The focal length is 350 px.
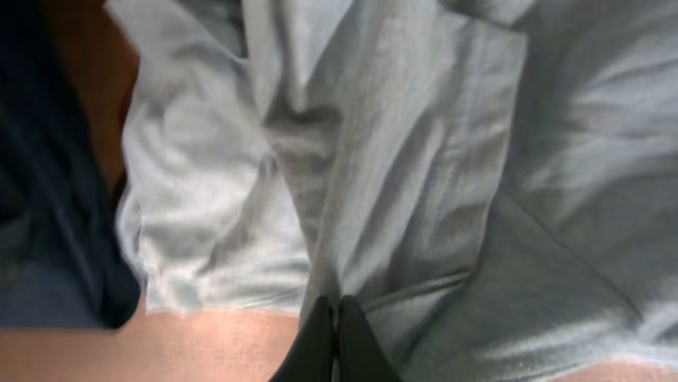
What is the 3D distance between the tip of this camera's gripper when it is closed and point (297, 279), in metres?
0.11

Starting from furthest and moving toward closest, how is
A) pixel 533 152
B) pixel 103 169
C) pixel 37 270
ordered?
pixel 103 169 → pixel 37 270 → pixel 533 152

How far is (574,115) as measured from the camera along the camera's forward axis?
0.15 metres

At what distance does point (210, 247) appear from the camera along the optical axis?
0.21 metres

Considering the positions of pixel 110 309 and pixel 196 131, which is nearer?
pixel 196 131

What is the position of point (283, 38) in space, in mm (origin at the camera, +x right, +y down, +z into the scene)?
(-25, -66, 148)

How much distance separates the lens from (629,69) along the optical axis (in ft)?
0.46

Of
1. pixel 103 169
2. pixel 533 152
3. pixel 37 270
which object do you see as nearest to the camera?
pixel 533 152

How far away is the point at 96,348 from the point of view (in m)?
0.28

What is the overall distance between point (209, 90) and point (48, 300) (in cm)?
16.4

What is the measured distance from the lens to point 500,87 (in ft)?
0.50

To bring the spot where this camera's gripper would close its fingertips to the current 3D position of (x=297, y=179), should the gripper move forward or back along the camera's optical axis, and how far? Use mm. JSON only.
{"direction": "forward", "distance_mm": 70}

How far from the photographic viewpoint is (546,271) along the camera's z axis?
0.17 meters

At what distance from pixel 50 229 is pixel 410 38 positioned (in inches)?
7.89

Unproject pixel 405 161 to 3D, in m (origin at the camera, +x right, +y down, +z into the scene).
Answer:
(0.027, -0.012, 0.146)

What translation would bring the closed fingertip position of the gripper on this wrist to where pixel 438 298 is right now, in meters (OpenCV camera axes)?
(0.049, 0.019, 0.073)

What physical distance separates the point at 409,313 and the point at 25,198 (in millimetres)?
193

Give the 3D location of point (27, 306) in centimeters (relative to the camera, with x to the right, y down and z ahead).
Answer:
(-18.7, 6.8, 20.4)

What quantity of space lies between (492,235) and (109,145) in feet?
0.74

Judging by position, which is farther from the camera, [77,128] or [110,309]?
[110,309]

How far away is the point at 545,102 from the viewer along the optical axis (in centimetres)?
15.3

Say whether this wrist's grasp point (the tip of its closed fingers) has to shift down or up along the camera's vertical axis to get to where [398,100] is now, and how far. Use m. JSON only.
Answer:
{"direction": "up", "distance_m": 0.070}

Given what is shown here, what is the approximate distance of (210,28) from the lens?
0.15 m

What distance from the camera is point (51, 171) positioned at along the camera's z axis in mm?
176

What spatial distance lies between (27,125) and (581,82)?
255 mm

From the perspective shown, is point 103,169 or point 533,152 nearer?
point 533,152

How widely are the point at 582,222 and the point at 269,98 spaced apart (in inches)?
6.26
